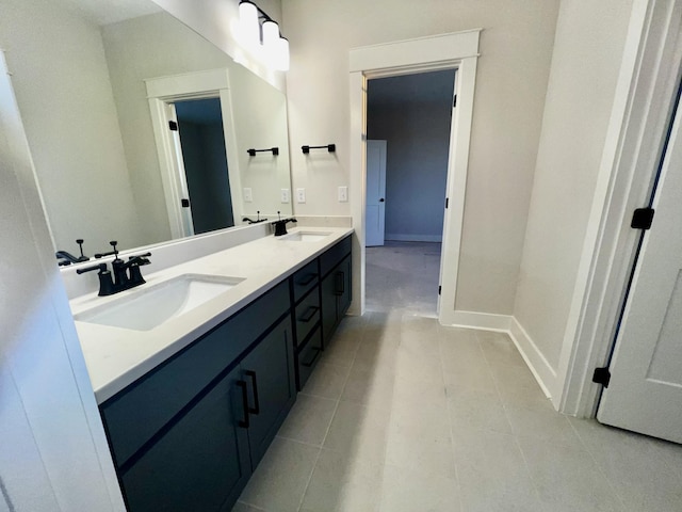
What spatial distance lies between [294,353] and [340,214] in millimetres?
1319

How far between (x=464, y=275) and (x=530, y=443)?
3.90 ft

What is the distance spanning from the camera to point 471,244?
210cm

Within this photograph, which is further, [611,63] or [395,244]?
[395,244]

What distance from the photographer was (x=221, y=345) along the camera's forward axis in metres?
0.79

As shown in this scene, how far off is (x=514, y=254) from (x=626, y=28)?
1.33 metres

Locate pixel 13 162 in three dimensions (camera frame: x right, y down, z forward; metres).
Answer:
(-0.39, -0.11, 0.31)

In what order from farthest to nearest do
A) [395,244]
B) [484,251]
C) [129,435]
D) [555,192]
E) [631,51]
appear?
[395,244] → [484,251] → [555,192] → [631,51] → [129,435]

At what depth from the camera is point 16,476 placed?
0.32m

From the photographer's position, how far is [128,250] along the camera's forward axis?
1067 millimetres

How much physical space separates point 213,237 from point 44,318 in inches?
48.0

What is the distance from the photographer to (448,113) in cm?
484

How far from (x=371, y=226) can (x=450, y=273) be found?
312 centimetres

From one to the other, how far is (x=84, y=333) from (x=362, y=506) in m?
1.08

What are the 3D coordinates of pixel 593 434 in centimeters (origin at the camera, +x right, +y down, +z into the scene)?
(120, 85, 126)

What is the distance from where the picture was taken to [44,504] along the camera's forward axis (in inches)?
13.7

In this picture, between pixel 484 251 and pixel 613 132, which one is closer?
pixel 613 132

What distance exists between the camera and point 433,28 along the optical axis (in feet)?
5.96

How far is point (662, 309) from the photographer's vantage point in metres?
1.12

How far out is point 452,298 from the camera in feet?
7.32

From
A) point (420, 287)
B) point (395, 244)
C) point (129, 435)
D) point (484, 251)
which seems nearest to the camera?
point (129, 435)

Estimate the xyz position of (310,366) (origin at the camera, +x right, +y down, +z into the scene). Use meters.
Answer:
(-0.17, 0.61, 1.47)
